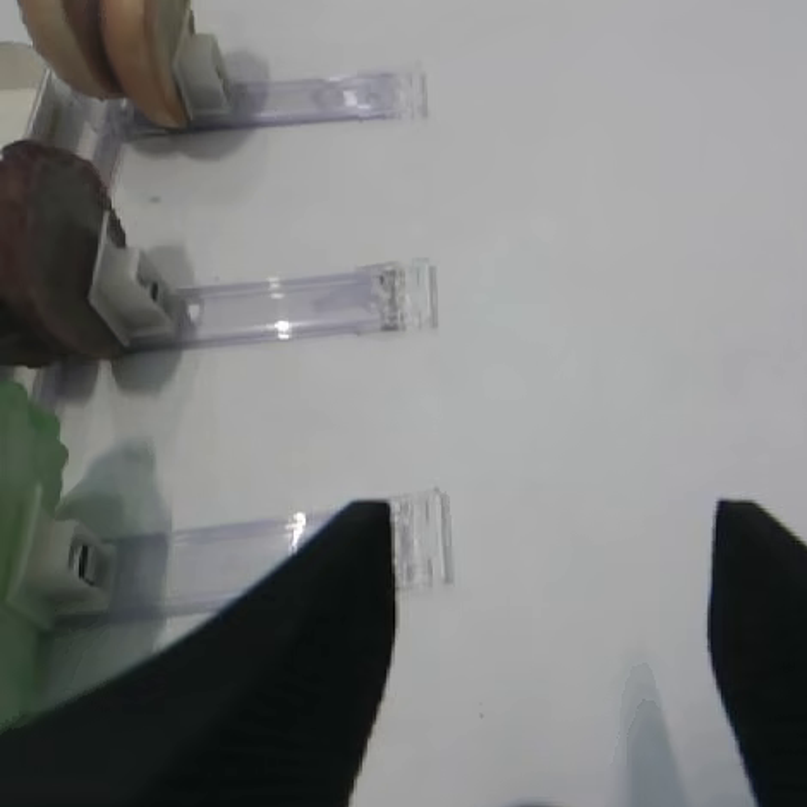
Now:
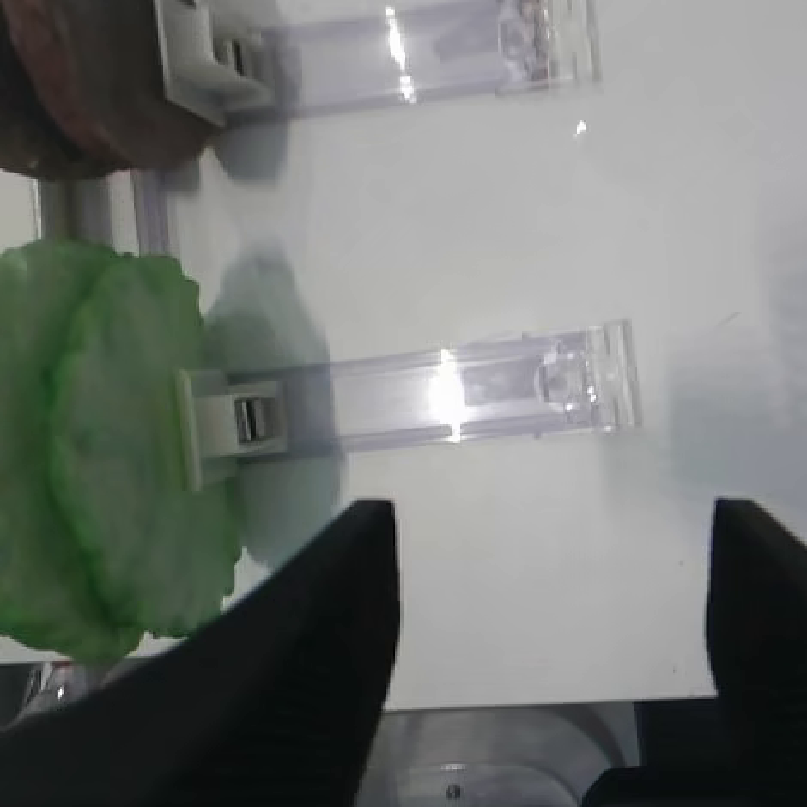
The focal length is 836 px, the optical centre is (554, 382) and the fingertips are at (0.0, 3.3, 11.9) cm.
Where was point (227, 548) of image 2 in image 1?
[21, 703]
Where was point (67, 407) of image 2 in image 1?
out of view
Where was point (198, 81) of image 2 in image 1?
[117, 303]
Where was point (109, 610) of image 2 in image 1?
out of view
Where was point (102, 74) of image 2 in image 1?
[47, 257]
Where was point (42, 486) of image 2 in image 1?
out of view
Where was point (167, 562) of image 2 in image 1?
out of view
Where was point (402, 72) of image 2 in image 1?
[282, 318]
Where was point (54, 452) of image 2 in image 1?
out of view
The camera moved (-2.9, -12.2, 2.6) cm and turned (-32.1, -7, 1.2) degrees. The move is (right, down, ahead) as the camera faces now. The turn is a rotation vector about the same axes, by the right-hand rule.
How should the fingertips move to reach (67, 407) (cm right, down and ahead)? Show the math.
Same point in image 1: out of view, so can't triangulate
Depth by eye ≈ 20.7 cm
Right of the camera ≈ -11.9 cm
Down from the camera ≈ 0.6 cm
Offset = (right, down, depth) - fingertips = (-11.9, 0.6, 20.7) - (0.0, 3.3, 11.9) = (-11.9, -2.7, 8.8) cm
Between the fingers? no
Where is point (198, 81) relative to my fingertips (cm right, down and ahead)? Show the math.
Same point in image 1: (117, 303)
Lens distortion: small
Without the rotation = (117, 303) rotated by (32.1, 7, -1.2) degrees = (149, -224)
Parallax in y = -224 - 81 = -305 px
Pixels from centre = -224 - 382 = -606 px
Depth = (focal length * move down - pixels from centre * move ahead) / parallax = (836 * (-12.2) - (-606) * 2.6) / (-305) = (-10199.2 - (-1575.6)) / (-305) = -8623.6 / (-305) = 28.3 cm
Right of the camera ≈ -11.9 cm
Down from the camera ≈ -10.1 cm
Offset = (right, down, depth) - fingertips = (-11.9, -10.1, 28.3) - (0.0, 3.3, 11.9) = (-11.9, -13.4, 16.4) cm
Between the fingers? no
